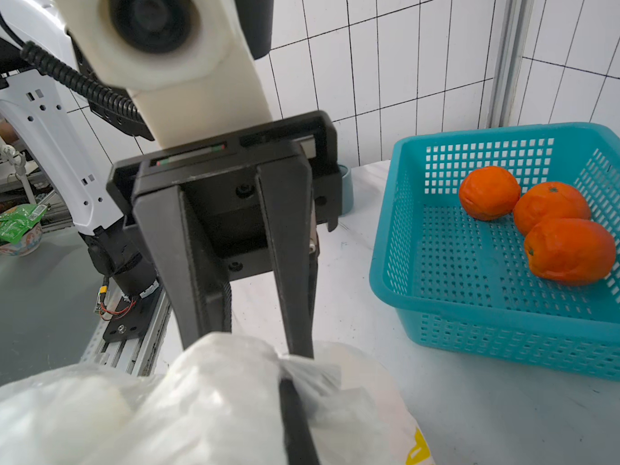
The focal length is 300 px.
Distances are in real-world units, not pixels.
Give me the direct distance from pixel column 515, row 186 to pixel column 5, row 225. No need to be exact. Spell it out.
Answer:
one hundred one centimetres
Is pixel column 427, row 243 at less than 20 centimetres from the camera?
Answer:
no
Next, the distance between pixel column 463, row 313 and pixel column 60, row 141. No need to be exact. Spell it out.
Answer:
forty-seven centimetres
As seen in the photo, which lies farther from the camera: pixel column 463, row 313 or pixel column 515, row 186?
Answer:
pixel column 515, row 186
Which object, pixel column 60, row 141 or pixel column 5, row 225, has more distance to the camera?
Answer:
pixel column 5, row 225
